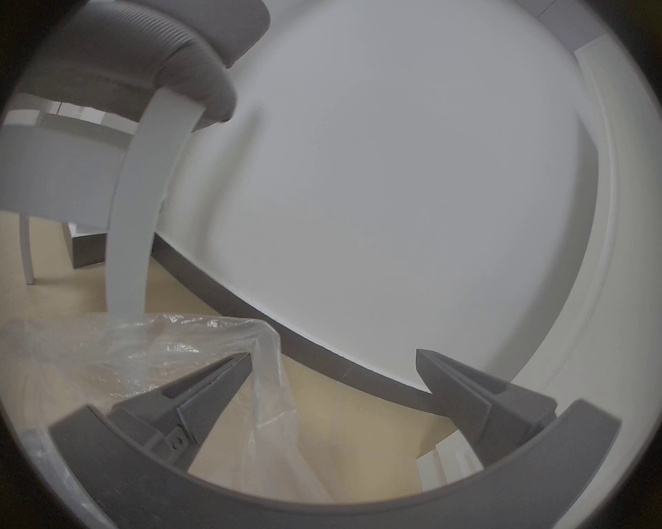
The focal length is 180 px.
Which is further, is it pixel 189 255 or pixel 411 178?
pixel 189 255

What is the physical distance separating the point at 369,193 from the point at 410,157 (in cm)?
14.0

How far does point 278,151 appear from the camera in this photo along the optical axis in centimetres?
38.7

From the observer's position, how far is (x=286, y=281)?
44.7 cm

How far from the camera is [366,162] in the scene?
376mm

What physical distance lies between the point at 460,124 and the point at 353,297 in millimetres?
550

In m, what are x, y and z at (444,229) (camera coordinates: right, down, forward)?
(0.278, -0.088, 0.387)

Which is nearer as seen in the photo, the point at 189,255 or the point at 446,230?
the point at 446,230

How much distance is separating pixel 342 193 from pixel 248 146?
11.20 inches

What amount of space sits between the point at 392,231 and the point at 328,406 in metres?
0.471

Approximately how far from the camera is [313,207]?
407 millimetres

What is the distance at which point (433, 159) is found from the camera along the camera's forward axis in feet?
1.174

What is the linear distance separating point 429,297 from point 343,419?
1.269 ft

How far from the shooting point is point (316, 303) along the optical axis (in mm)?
451

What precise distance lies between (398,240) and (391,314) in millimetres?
190

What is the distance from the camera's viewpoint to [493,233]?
37.2 cm

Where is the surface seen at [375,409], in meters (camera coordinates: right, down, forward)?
(0.131, 0.433, 0.439)

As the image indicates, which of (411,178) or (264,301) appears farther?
(264,301)

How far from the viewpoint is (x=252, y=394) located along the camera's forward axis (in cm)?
32.5

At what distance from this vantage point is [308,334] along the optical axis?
471 mm

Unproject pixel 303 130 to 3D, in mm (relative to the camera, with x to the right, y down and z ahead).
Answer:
(-69, -334, 371)
